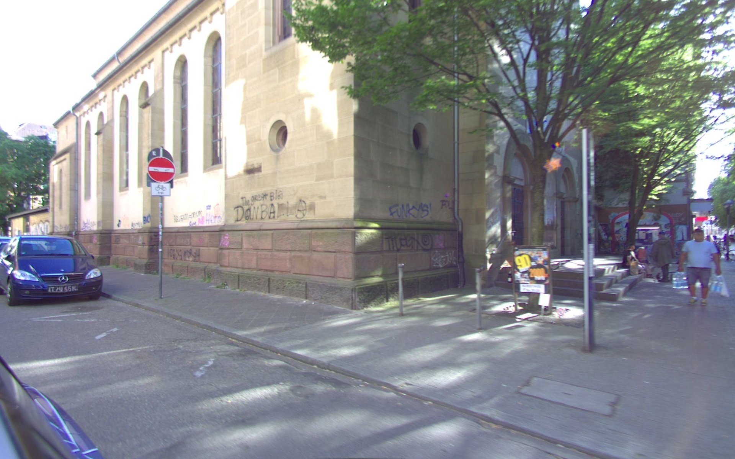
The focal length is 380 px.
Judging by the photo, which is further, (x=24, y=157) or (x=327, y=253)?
(x=24, y=157)

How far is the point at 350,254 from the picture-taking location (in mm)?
7489

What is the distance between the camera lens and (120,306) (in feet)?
29.9

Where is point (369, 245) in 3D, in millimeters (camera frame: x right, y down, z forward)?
(149, 336, 7738)

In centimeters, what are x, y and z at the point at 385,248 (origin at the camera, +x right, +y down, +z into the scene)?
(51, 42, 817)

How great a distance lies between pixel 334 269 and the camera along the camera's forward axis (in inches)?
304

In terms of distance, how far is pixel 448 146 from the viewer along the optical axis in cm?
1054

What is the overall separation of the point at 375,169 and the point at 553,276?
401 cm

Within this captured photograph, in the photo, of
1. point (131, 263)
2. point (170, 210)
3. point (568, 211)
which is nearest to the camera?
point (170, 210)

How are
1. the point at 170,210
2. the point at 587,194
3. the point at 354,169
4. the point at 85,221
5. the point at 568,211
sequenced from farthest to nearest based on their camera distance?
the point at 85,221, the point at 568,211, the point at 170,210, the point at 354,169, the point at 587,194

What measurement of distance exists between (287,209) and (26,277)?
5910mm

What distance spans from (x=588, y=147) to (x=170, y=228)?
555 inches

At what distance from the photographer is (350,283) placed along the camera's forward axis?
295 inches

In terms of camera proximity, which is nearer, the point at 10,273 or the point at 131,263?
the point at 10,273

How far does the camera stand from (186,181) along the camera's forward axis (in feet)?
44.6

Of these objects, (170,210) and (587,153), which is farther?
(170,210)

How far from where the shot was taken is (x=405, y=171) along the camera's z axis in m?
8.97

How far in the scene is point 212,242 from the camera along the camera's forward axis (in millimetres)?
12070

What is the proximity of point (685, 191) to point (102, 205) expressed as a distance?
35039mm

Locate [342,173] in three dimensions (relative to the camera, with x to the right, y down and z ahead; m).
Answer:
(-0.40, -1.10, 7.84)

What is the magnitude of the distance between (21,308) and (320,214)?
721 cm

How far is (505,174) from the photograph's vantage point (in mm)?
11248

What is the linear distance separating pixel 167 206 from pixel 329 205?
942cm
